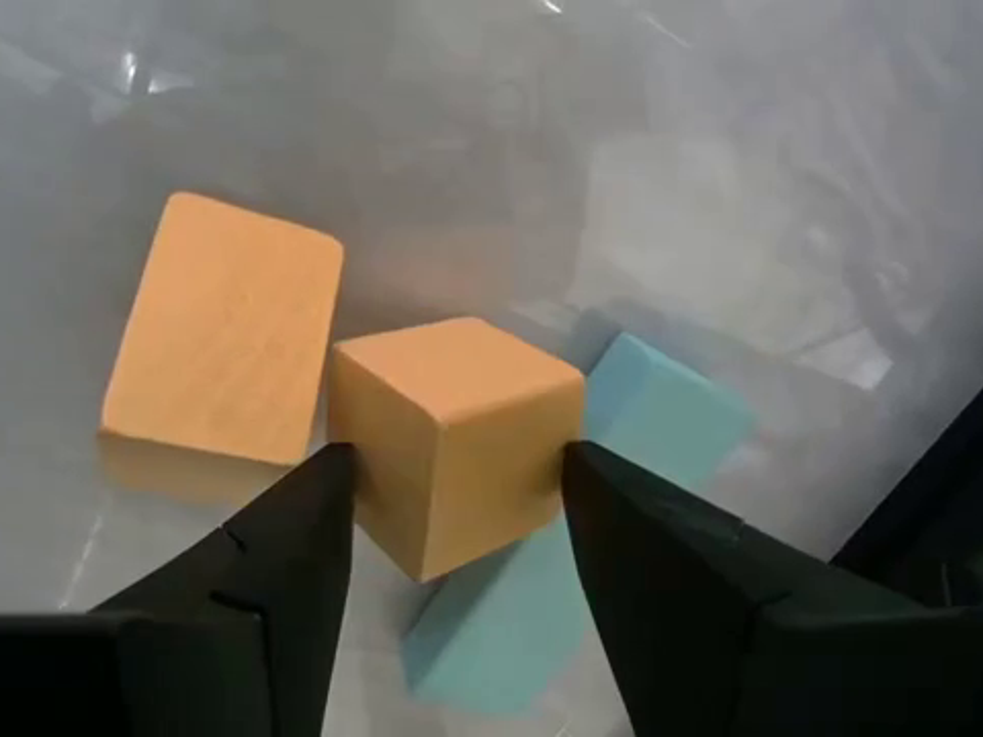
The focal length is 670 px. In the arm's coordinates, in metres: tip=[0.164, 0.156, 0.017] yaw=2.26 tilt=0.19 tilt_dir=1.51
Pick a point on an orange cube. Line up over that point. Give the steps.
Orange cube: pixel (453, 428)
Where the gripper would land: (476, 479)
Error right in the image ≈ -0.006 m
Error up in the image ≈ 0.016 m
Image right, in the arm's axes = (cos(yaw), sin(yaw)) = (cos(2.26), sin(2.26)) = (-0.636, 0.772)
Image up, in the arm's axes = (-sin(yaw), cos(yaw)) = (-0.772, -0.636)
Move = error right × image right + error up × image up = -0.006 × (-0.636, 0.772) + 0.016 × (-0.772, -0.636) = (-0.009, -0.015) m
Goal = tip + move = (0.164, 0.156) + (-0.009, -0.015) = (0.155, 0.141) m
Length of the move = √((-0.009)² + (-0.015)²) = 0.017 m
Lined up already (within 0.02 m)? 0.017 < 0.02, so yes
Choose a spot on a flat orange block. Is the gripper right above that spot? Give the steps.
Flat orange block: pixel (222, 326)
Where the gripper would land: (476, 479)
Error right in the image ≈ -0.038 m
Error up in the image ≈ 0.026 m
Image right, in the arm's axes = (cos(yaw), sin(yaw)) = (cos(2.26), sin(2.26)) = (-0.636, 0.772)
Image up, in the arm's axes = (-sin(yaw), cos(yaw)) = (-0.772, -0.636)
Move = error right × image right + error up × image up = -0.038 × (-0.636, 0.772) + 0.026 × (-0.772, -0.636) = (0.004, -0.046) m
Goal = tip + move = (0.164, 0.156) + (0.004, -0.046) = (0.168, 0.110) m
Length of the move = √(0.004² + (-0.046)²) = 0.046 m
Lined up (within 0.02 m)? 0.046 ≥ 0.02, so no
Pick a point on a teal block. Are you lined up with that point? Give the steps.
Teal block: pixel (660, 400)
Where the gripper would land: (476, 479)
Error right in the image ≈ 0.040 m
Error up in the image ≈ 0.002 m
Image right, in the arm's axes = (cos(yaw), sin(yaw)) = (cos(2.26), sin(2.26)) = (-0.636, 0.772)
Image up, in the arm's axes = (-sin(yaw), cos(yaw)) = (-0.772, -0.636)
Move = error right × image right + error up × image up = 0.040 × (-0.636, 0.772) + 0.002 × (-0.772, -0.636) = (-0.027, 0.030) m
Goal = tip + move = (0.164, 0.156) + (-0.027, 0.030) = (0.137, 0.186) m
Length of the move = √((-0.027)² + 0.030²) = 0.040 m
Lined up (within 0.02 m)? 0.040 ≥ 0.02, so no
